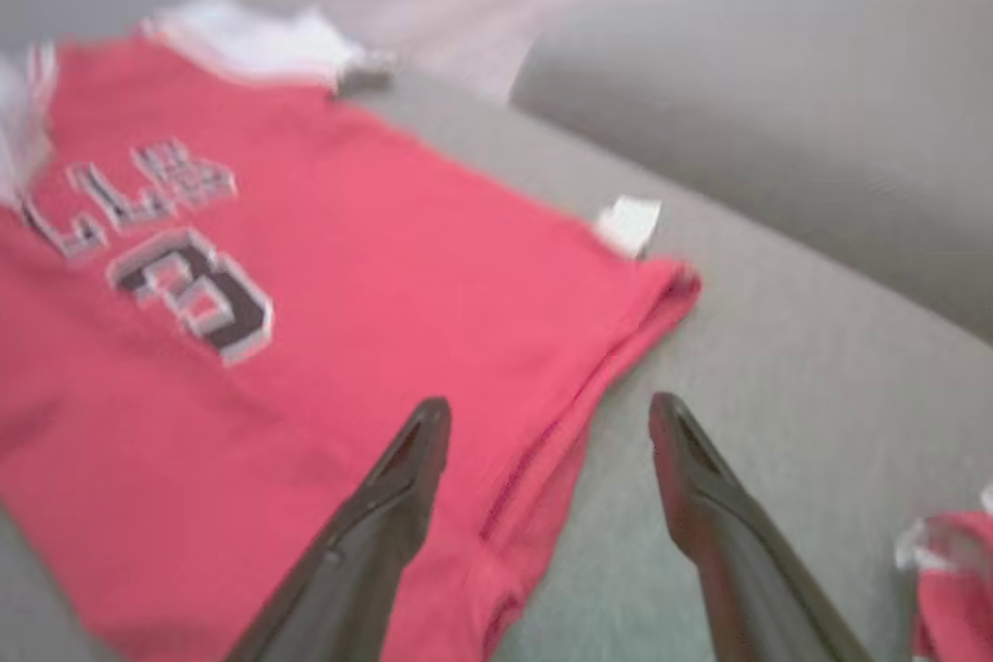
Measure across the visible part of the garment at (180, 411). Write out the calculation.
Actual span ≈ 24.7 cm
Opposite edges: (63, 585), (379, 119)
Span in pixels = √((379 − 63)² + (585 − 119)²) = 563 px
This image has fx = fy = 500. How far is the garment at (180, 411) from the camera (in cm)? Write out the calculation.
Depth = focal length × actual span / span in pixels = 500 × 24.7 / 563 = 21.9 cm
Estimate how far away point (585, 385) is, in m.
0.19
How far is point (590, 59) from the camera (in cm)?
45.8
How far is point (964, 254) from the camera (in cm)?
38.6
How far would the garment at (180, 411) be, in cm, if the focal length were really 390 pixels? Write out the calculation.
Depth = focal length × actual span / span in pixels = 390 × 24.7 / 563 = 17.1 cm
